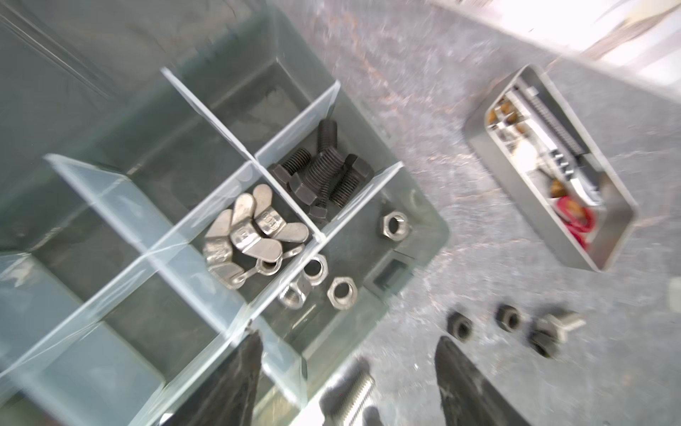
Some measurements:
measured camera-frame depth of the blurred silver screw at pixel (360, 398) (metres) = 0.19
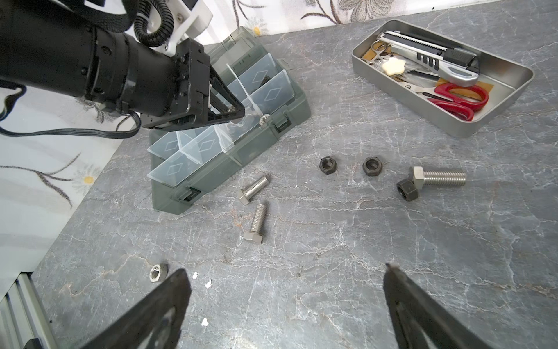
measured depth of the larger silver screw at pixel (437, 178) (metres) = 0.21
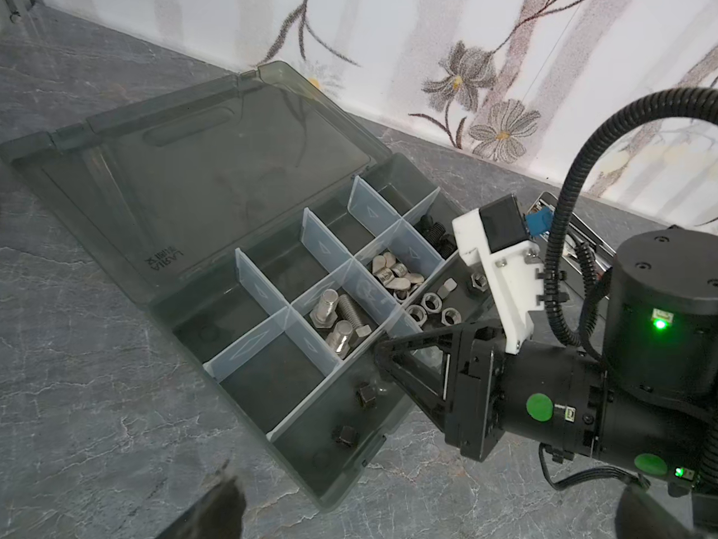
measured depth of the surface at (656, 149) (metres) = 0.54
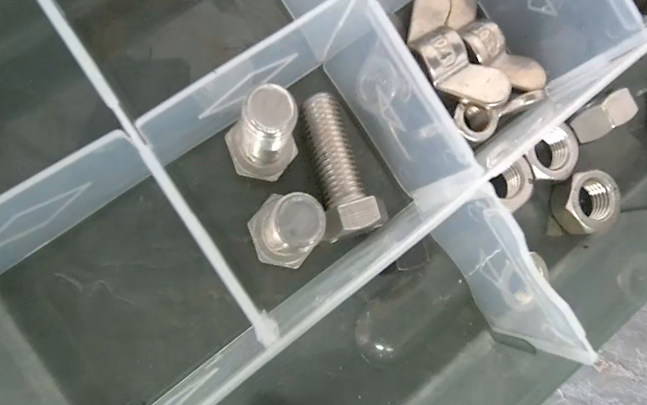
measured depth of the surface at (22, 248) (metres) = 0.14
